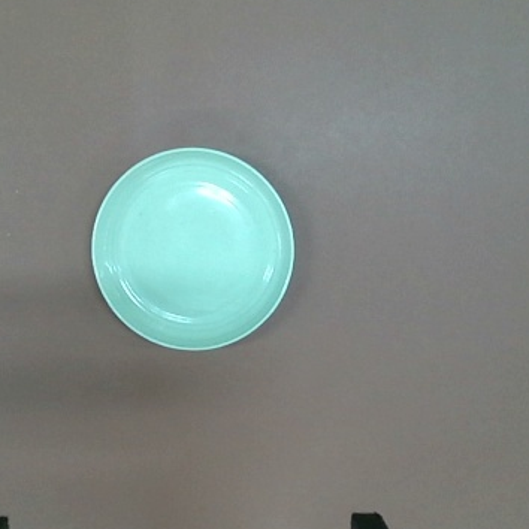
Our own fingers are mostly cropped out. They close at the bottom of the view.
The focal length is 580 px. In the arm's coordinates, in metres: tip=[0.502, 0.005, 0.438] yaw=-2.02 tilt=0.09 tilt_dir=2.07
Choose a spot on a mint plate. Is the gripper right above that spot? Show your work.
Mint plate: at (192, 248)
Spot straight below the gripper: (225, 293)
Gap right in the image ≈ -0.032 m
Gap up in the image ≈ 0.046 m
Image right, in the arm's axes = (cos(yaw), sin(yaw)) = (cos(-2.02), sin(-2.02)) = (-0.434, -0.901)
Image up, in the arm's axes = (-sin(yaw), cos(yaw)) = (0.901, -0.434)
Move = gap right × image right + gap up × image up = -0.032 × (-0.434, -0.901) + 0.046 × (0.901, -0.434) = (0.055, 0.009) m
New position = tip + move = (0.502, 0.005) + (0.055, 0.009) = (0.557, 0.014) m
Distance to move = √(0.055² + 0.009²) = 0.056 m
Lined up (within 0.02 m)? 0.056 ≥ 0.02, so no
